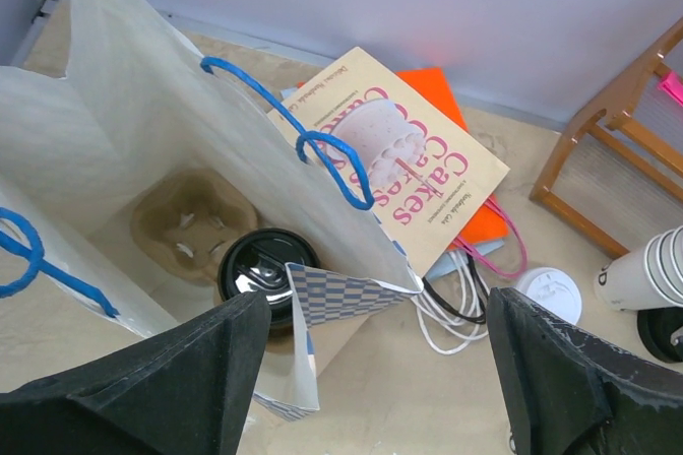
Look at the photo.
Q1. If the image were flipped top-to-bottom, would the black lid located at 268,248 lie to the right or left of the white lid located at 544,283?
(a) left
(b) right
A1. a

Q2. Suppose the white lid located at 544,283 is pushed on its left side, camera view. Does it slide toward the black lid located at 268,248?
(a) no
(b) yes
A2. a

